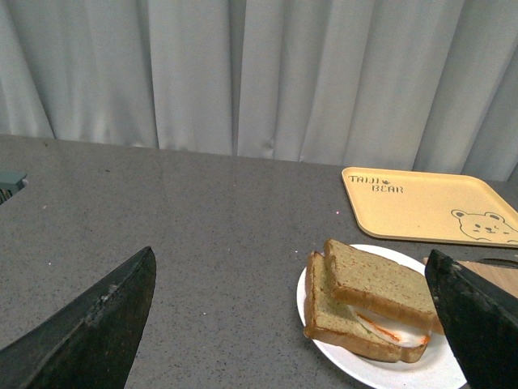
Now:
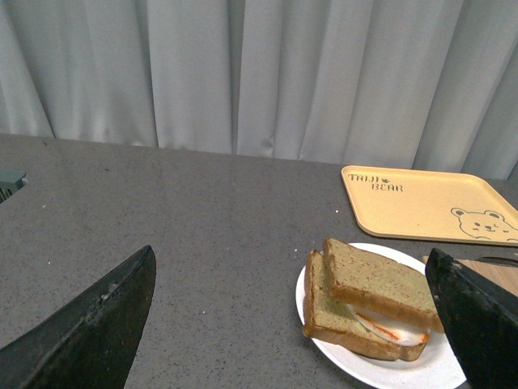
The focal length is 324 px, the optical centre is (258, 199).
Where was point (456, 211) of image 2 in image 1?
[456, 213]
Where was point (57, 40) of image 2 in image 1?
[59, 41]
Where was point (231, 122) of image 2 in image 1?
[232, 124]
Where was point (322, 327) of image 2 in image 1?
[323, 328]
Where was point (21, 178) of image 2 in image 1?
[21, 179]
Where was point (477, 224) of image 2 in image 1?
[477, 226]
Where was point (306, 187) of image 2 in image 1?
[306, 189]
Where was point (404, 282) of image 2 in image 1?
[405, 283]
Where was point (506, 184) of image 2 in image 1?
[506, 186]
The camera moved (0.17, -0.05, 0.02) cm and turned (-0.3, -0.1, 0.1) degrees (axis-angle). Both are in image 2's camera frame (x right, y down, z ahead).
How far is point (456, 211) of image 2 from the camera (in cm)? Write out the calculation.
In image 1: (456, 213)
Lens distortion: small
Corrected for the turn = (456, 213) rotated by (0.3, 0.1, -0.1) degrees = (457, 211)
Disparity in x = 457 - 456 = 1 px, too small to triangulate
Estimated depth ~ 60.6 cm
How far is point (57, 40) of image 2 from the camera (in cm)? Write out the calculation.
In image 1: (59, 41)
Lens distortion: small
Corrected for the turn = (59, 41) rotated by (0.3, 0.1, -0.1) degrees = (59, 39)
Disparity in x = 59 - 57 = 2 px, too small to triangulate
Estimated depth ~ 65.0 cm
